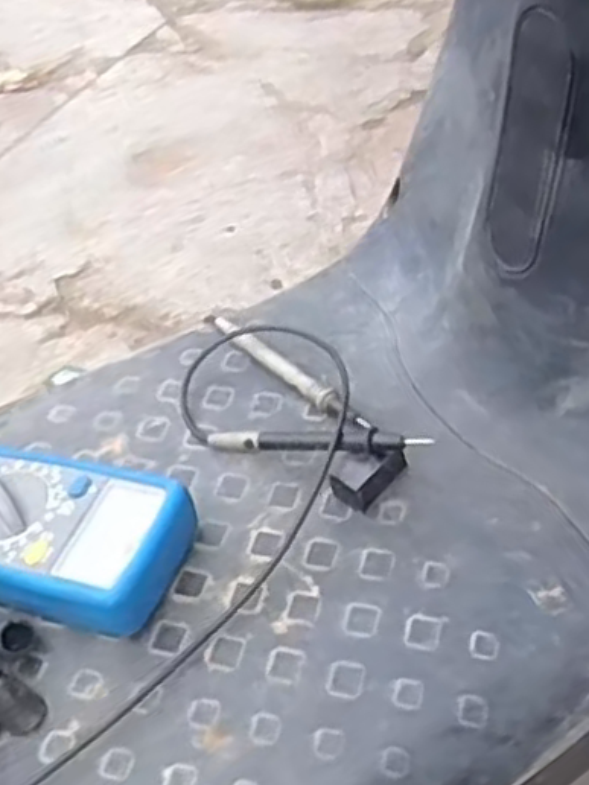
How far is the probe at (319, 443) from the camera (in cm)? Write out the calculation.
Opposite edges: (205, 442), (434, 442)
Real span ≈ 11.5 cm
Span in pixels = 434 − 205 = 229 px
Focal length ≈ 940 px
Depth = focal length × real span ÷ span in pixels = 940 × 11.5 ÷ 229 = 47.2 cm
